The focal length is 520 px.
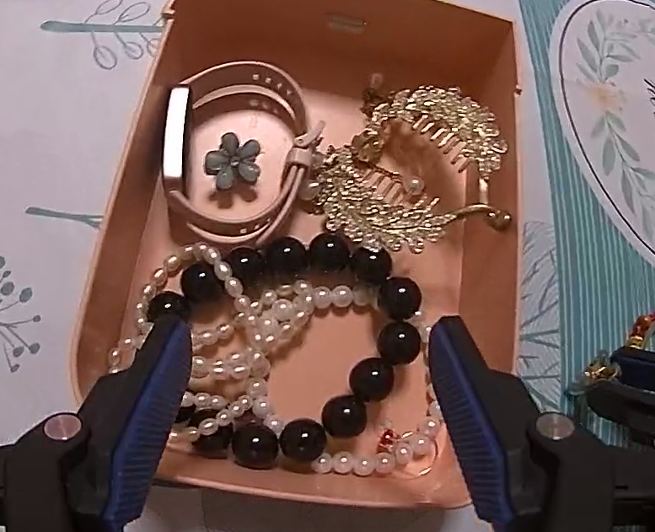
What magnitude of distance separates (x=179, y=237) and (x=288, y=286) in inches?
1.74

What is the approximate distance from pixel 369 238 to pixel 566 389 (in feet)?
0.365

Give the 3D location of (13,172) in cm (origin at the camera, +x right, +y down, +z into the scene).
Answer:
(-12.7, -3.4, 18.1)

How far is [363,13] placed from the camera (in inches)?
7.36

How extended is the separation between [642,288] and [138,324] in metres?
0.224

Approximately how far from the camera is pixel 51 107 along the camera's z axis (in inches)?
7.47

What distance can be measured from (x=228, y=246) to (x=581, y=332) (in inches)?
6.10

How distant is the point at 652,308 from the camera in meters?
0.221

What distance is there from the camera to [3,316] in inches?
6.62

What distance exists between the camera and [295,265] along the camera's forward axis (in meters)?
0.181

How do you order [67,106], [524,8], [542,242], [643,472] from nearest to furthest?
[643,472]
[67,106]
[542,242]
[524,8]

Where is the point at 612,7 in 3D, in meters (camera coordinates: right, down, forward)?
(0.189, -0.160, 0.270)

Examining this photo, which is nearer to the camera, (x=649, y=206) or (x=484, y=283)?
(x=484, y=283)

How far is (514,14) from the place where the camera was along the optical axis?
0.815 feet

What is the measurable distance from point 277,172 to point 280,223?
0.031 metres

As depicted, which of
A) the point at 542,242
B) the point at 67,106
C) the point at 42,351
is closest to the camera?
the point at 42,351

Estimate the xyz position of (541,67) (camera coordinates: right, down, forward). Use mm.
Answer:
(114, -101, 242)

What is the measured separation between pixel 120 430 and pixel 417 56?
0.603 ft

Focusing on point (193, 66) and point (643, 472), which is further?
point (193, 66)

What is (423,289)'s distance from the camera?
19.8 centimetres

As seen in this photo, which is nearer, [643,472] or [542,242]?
[643,472]

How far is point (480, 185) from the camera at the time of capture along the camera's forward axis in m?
0.176

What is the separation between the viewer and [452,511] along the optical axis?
0.184 m
